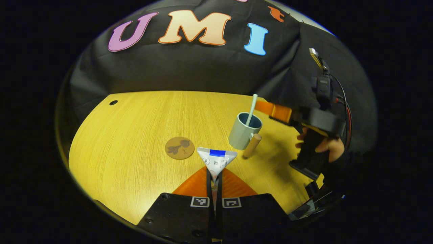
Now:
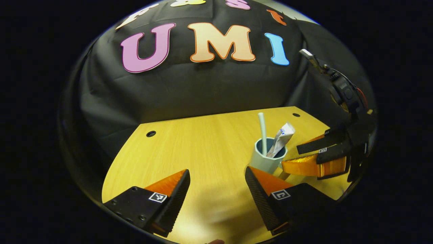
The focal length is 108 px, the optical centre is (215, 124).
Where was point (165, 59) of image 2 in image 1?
[138, 40]
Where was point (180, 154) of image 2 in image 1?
[125, 121]
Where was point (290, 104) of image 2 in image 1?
[258, 94]
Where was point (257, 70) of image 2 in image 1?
[224, 54]
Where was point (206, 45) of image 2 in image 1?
[177, 29]
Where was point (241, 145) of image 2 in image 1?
[175, 119]
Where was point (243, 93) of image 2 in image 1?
[203, 74]
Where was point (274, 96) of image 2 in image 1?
[238, 82]
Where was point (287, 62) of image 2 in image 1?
[262, 52]
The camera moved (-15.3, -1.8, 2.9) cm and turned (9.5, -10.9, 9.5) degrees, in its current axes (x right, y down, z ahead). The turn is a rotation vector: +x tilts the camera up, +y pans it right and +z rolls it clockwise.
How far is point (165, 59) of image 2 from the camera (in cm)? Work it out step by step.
Match in image 1: (138, 40)
Lens distortion: too large to triangulate
Depth by eye ~ 36.6 cm
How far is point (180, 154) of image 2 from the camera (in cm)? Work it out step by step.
Match in image 1: (125, 121)
Lens distortion: too large to triangulate
Depth by eye ~ 32.3 cm
